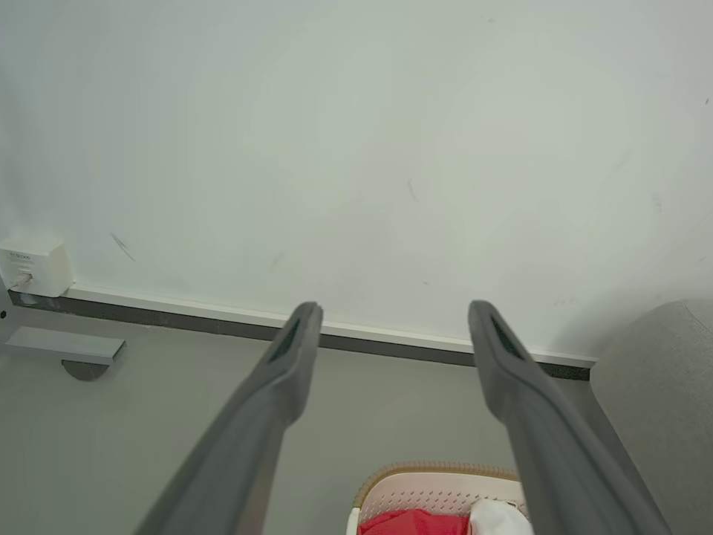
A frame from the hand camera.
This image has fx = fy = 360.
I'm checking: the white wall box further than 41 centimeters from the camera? Yes
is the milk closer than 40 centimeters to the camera Milk not visible
